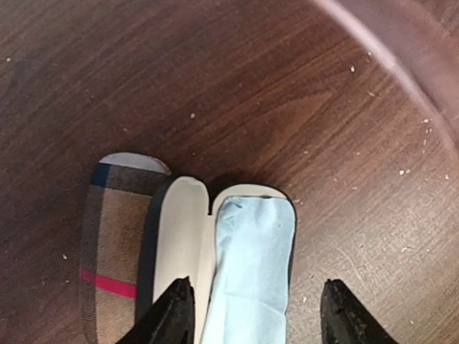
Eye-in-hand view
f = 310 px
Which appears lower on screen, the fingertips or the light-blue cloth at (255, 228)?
the fingertips
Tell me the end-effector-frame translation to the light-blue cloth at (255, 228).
0.1 cm to the left, then 5.7 cm down, then 9.8 cm forward
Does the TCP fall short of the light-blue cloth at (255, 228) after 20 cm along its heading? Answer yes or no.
no
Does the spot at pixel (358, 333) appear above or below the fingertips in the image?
below
